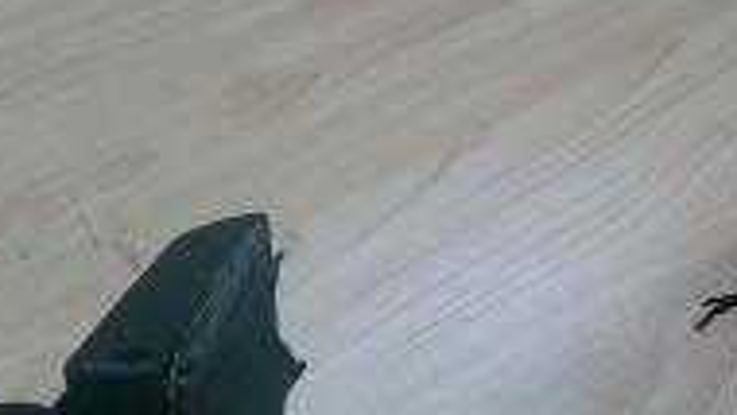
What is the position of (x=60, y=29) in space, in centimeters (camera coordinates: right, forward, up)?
(-11.9, 35.0, 6.9)

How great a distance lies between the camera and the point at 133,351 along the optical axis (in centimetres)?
7.8

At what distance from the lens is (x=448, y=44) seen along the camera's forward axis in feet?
1.110

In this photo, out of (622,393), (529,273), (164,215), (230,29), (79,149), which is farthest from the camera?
(230,29)

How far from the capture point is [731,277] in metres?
0.258

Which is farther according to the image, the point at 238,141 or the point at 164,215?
the point at 238,141

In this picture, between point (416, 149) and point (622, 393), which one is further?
point (416, 149)

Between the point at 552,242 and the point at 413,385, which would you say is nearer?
the point at 413,385

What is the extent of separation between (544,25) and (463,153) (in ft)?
0.270

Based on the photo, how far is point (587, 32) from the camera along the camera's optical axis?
0.342 m

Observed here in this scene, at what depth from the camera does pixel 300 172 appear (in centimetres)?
29.5

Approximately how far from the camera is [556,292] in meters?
0.257

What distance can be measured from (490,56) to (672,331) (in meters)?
0.137

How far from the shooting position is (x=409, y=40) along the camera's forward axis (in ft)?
1.119

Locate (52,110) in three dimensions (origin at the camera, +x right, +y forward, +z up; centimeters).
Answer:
(-11.2, 31.8, 3.4)

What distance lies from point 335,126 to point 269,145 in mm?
25

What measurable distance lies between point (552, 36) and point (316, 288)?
0.152 meters

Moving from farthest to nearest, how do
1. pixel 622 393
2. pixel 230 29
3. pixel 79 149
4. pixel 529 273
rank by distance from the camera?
pixel 230 29 → pixel 79 149 → pixel 529 273 → pixel 622 393

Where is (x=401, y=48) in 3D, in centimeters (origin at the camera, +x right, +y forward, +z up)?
(1.4, 33.8, 6.2)

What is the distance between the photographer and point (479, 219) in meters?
0.278

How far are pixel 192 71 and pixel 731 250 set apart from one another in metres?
0.205

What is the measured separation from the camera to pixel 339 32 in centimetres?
34.4

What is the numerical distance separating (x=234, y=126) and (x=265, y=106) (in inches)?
0.56
